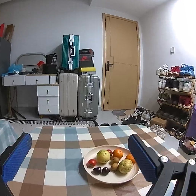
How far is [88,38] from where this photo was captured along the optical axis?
3055 millimetres

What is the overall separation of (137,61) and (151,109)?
1.665 meters

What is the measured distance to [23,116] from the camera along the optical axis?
7.355 feet

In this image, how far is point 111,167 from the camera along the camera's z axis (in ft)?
1.432

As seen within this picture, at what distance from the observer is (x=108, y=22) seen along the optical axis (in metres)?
3.124

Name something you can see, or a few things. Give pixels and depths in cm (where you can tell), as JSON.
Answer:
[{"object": "waste bin", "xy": [189, 146]}, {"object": "tomato", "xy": [92, 162], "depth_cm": 45.7}]

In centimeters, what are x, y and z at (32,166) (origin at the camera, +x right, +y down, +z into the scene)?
(-28.0, 31.0, 38.6)

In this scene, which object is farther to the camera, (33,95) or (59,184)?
(33,95)

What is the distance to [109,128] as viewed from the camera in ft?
2.934

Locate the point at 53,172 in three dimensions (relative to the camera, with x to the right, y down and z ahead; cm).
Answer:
(-17.8, 32.0, 39.3)

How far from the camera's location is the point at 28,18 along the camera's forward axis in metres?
2.334

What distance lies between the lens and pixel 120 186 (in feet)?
1.162

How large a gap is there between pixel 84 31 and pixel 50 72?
1.692 metres

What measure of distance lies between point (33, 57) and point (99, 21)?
2231 mm

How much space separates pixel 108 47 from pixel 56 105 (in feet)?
7.560

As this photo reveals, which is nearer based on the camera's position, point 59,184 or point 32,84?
point 59,184

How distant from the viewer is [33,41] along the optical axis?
2.561 metres
